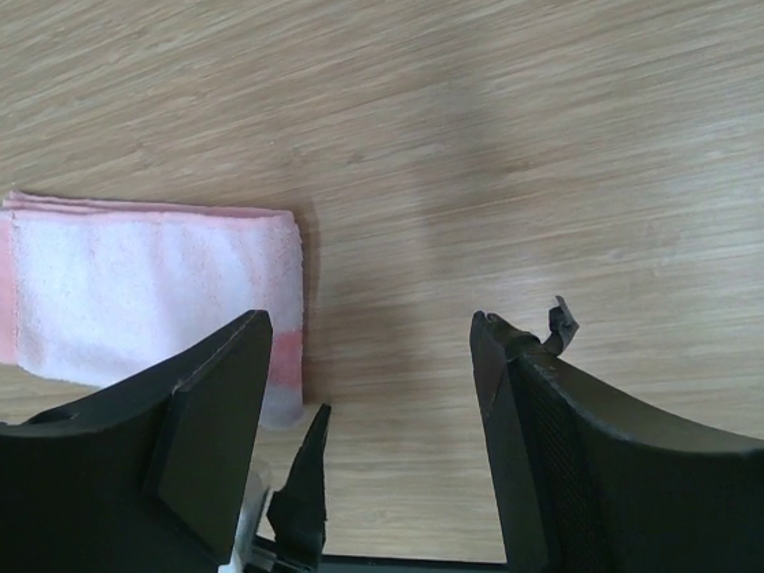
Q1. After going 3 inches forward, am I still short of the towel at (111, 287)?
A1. Yep

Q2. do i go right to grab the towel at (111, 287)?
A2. Nope

